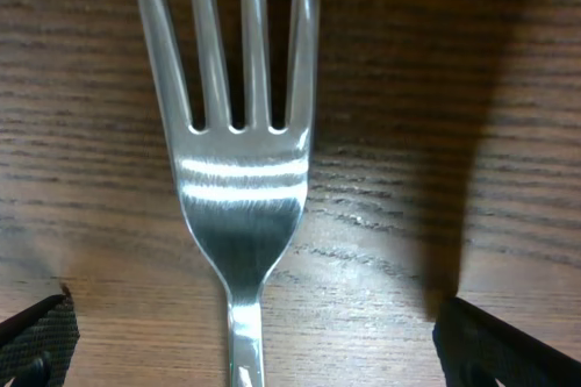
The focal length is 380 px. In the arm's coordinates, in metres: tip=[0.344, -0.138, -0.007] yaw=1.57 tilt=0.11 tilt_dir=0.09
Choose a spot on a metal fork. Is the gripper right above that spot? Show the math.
Metal fork: pixel (239, 167)
Where the gripper would land: (250, 314)
Error right in the image ≈ -0.002 m
Error up in the image ≈ 0.044 m
Image right, in the arm's axes = (cos(yaw), sin(yaw)) = (cos(1.57), sin(1.57)) = (0.001, 1.000)
Image up, in the arm's axes = (-sin(yaw), cos(yaw)) = (-1.000, 0.001)
Move = error right * image right + error up * image up = -0.002 * (0.001, 1.000) + 0.044 * (-1.000, 0.001) = (-0.044, -0.002) m
Goal = tip + move = (0.344, -0.138) + (-0.044, -0.002) = (0.300, -0.140) m
Distance to move = sqrt((-0.044)^2 + (-0.002)^2) = 0.044 m
Lined up (within 0.02 m)? 0.044 >= 0.02, so no
